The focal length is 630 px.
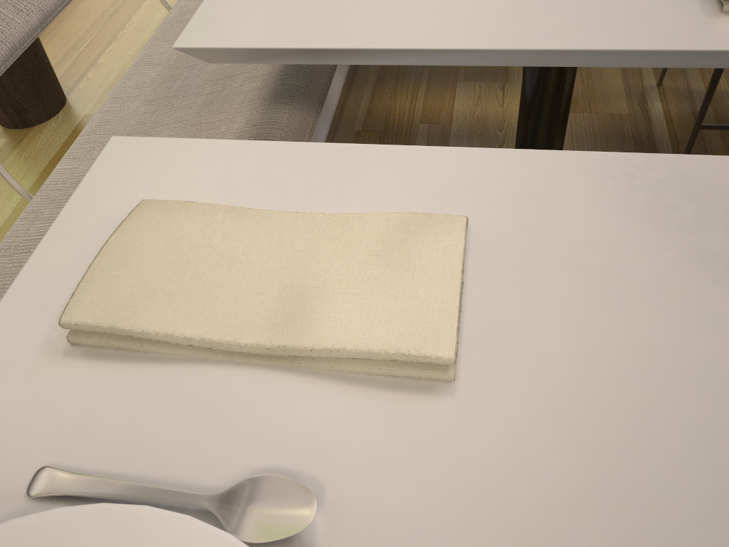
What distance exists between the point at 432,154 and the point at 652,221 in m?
0.19

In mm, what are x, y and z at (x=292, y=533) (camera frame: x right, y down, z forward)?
(-38, 153, 336)

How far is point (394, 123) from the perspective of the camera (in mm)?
1829

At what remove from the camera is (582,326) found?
42 centimetres

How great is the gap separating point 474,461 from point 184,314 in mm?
214

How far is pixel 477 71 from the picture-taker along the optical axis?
1.97 m

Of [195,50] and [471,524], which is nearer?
[471,524]

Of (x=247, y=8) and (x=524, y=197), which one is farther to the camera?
(x=247, y=8)

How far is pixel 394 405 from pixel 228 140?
32cm

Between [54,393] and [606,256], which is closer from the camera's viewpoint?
[54,393]

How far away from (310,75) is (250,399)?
813mm

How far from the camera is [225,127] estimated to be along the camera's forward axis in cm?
105

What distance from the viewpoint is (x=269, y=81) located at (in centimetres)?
111

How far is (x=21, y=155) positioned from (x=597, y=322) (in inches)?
75.5

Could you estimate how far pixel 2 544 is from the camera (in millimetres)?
327

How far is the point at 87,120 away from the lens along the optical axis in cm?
199

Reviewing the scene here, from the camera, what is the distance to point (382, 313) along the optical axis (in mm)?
414

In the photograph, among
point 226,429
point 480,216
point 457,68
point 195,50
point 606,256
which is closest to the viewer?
point 226,429

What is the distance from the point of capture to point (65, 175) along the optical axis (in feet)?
3.62

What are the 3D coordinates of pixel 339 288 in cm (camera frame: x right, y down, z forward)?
(-2, 3, 44)

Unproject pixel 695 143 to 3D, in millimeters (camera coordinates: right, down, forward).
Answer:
(869, -271, 1653)

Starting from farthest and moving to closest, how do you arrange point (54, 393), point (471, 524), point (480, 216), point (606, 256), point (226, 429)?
point (480, 216) > point (606, 256) > point (54, 393) > point (226, 429) > point (471, 524)

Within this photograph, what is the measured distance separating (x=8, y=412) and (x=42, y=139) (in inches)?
69.2
